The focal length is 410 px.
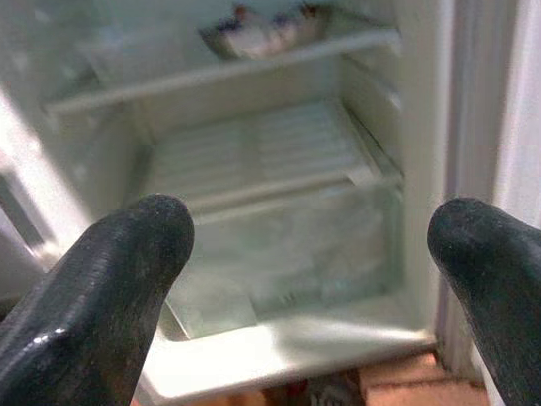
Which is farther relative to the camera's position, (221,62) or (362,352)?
(362,352)

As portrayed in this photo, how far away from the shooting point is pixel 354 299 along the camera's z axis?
65.9cm

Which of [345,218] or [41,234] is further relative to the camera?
[345,218]

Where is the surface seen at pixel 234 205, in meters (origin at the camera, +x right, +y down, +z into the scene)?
(-0.047, 0.003, 0.533)

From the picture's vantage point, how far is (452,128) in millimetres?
366

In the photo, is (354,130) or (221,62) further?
(354,130)

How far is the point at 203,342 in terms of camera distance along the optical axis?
2.156 feet

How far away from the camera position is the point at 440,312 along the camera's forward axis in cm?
53.0

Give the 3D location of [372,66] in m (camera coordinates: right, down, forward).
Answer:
(0.136, -0.183, 0.536)

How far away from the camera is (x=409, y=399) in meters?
0.575

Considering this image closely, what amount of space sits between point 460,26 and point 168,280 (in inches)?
12.49

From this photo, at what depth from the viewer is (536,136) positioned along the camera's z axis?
10.42 inches

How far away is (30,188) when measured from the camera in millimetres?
397

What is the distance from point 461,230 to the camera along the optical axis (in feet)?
0.285

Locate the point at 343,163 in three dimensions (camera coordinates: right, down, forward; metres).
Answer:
(0.096, -0.052, 0.532)

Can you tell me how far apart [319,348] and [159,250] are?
57.1 centimetres

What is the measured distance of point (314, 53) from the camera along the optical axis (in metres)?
0.434

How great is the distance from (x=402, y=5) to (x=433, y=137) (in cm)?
13.9

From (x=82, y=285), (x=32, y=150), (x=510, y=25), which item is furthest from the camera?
(x=32, y=150)

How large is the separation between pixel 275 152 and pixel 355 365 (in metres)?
0.337

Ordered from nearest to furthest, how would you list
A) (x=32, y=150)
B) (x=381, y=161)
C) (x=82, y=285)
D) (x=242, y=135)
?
(x=82, y=285), (x=32, y=150), (x=381, y=161), (x=242, y=135)

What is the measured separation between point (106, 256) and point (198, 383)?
601mm

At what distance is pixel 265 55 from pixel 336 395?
0.659m
